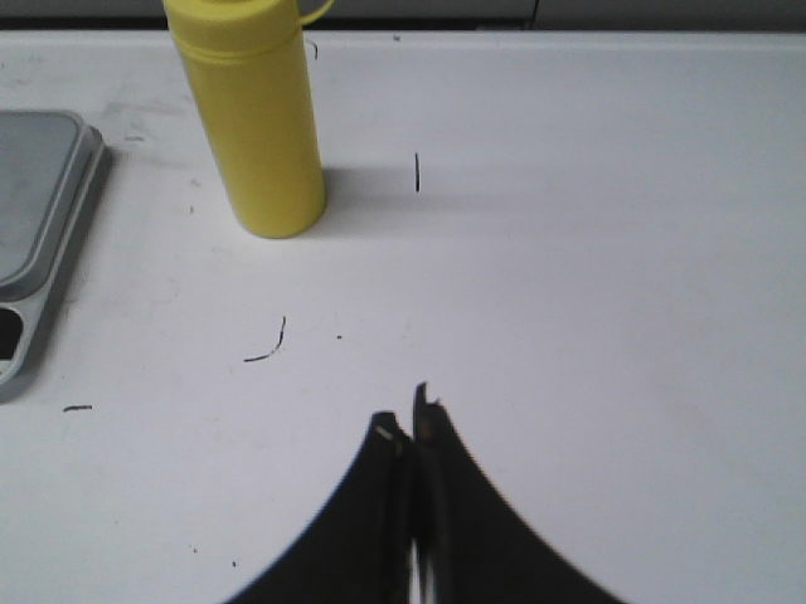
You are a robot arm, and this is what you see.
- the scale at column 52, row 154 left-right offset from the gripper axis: Left by 226 mm.
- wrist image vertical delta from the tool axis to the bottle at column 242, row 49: Up by 73 mm.
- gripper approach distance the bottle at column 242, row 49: 209 mm.
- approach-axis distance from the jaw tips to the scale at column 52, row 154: 302 mm.
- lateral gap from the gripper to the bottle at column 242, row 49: Left by 77 mm.
